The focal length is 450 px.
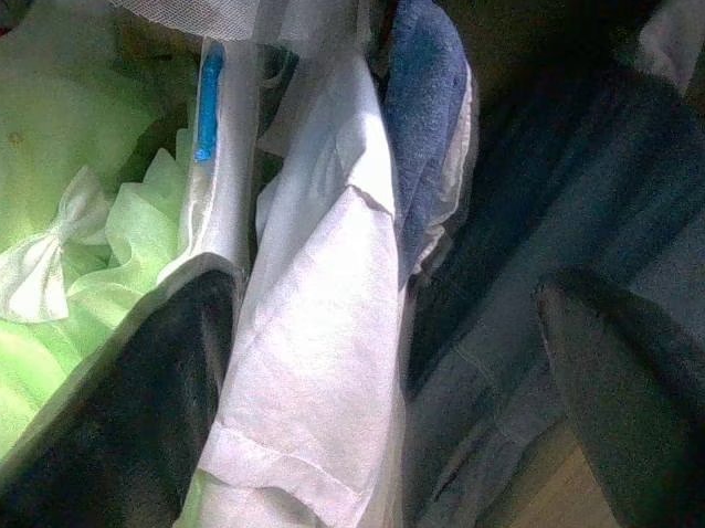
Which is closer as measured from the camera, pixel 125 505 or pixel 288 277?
pixel 125 505

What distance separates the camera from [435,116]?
14.0 cm

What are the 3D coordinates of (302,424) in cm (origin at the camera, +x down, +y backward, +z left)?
(3.9, -10.8, 1.2)

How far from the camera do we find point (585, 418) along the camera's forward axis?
0.275ft

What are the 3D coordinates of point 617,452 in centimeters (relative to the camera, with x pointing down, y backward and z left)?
(3.1, -7.3, -4.3)

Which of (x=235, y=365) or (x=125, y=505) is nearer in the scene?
(x=125, y=505)

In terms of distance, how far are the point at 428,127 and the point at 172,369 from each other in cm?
10.6

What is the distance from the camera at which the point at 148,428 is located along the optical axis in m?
0.064

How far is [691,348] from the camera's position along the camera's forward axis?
0.065m

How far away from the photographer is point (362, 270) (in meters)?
0.114

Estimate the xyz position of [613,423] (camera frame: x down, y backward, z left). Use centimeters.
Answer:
(2.6, -7.3, -4.3)

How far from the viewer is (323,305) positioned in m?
0.109

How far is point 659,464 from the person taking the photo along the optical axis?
0.063 metres

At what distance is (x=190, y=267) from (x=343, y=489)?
73 millimetres

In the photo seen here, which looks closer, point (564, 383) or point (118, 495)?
point (118, 495)

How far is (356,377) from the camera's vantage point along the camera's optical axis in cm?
10.9

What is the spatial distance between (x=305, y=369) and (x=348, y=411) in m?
0.016

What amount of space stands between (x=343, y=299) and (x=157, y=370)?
54 millimetres

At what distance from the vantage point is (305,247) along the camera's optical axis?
0.116 m
